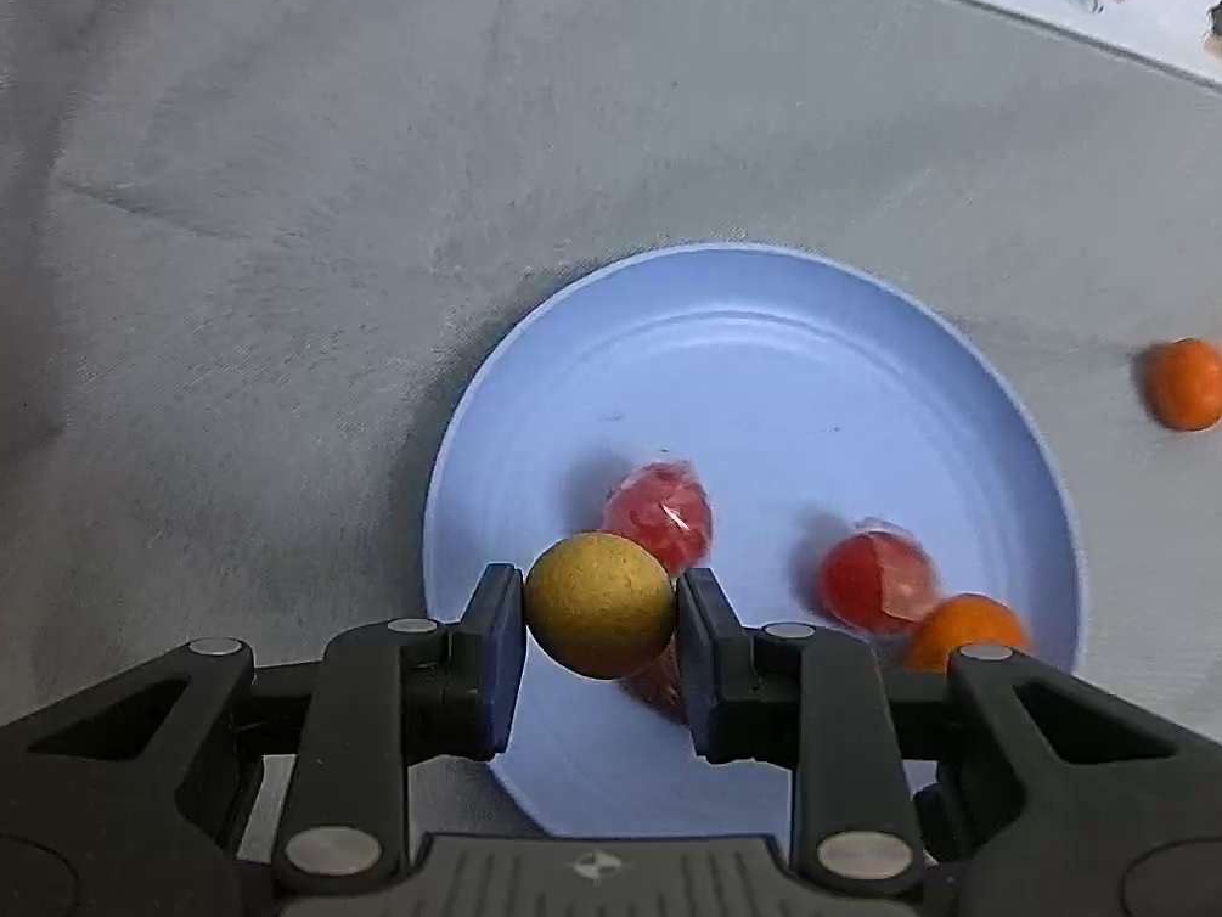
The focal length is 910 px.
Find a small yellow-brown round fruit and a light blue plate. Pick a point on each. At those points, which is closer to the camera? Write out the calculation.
Small yellow-brown round fruit: pixel (602, 603), depth ≈ 12.9 cm
Light blue plate: pixel (754, 348), depth ≈ 27.8 cm
Compare the depths: 12.9 < 27.8
Closer to the camera: small yellow-brown round fruit
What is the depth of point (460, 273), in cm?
28.1
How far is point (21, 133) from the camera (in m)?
0.20
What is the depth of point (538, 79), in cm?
32.5
